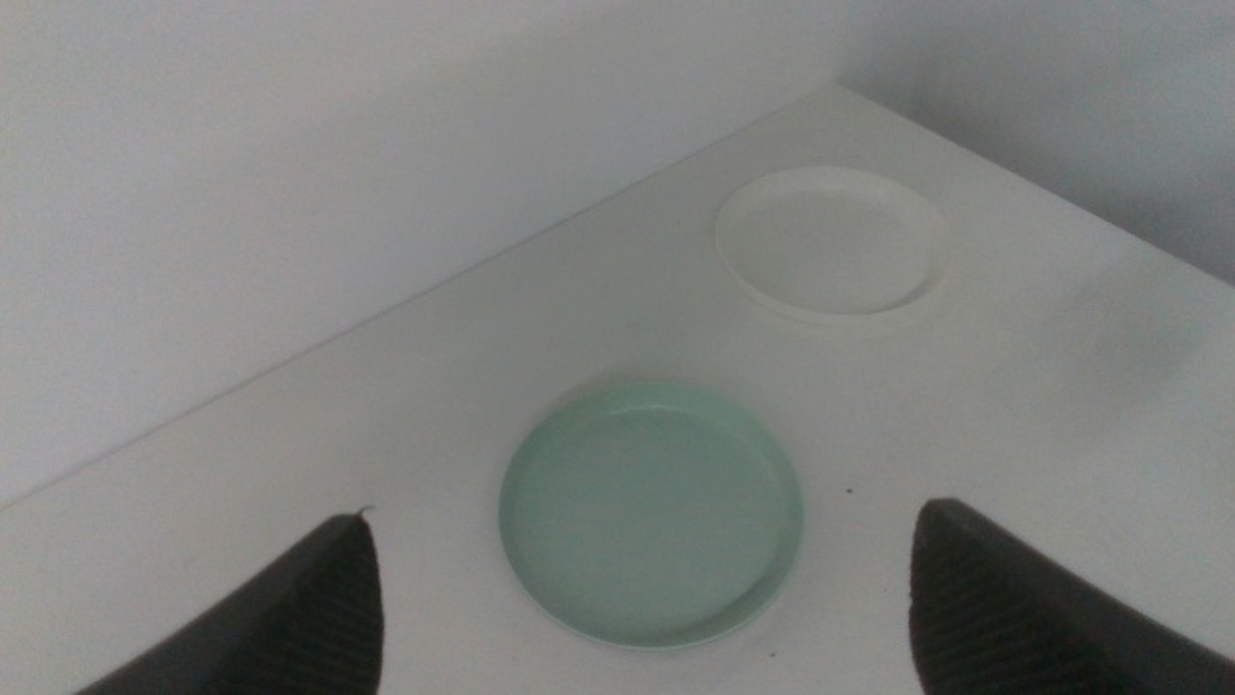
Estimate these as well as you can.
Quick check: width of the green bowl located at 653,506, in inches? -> Roughly 7.4 inches
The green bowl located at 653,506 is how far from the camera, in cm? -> Roughly 55.4 centimetres
